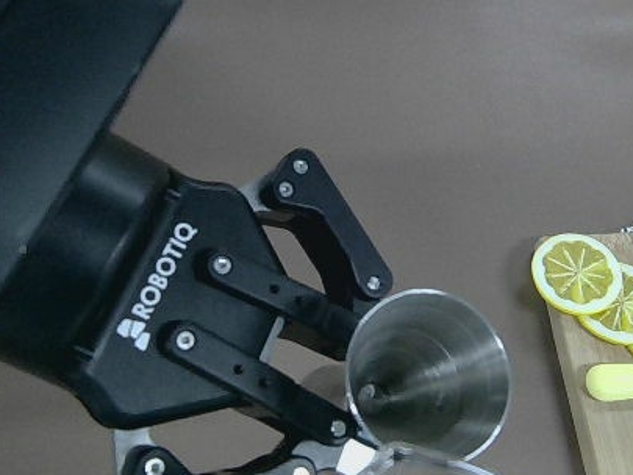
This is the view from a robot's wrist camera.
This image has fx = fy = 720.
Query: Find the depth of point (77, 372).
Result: 182 mm.
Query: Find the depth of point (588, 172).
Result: 527 mm.
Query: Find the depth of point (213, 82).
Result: 547 mm.
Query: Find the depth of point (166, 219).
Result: 194 mm.
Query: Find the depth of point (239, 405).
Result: 197 mm.
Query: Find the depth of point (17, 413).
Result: 429 mm.
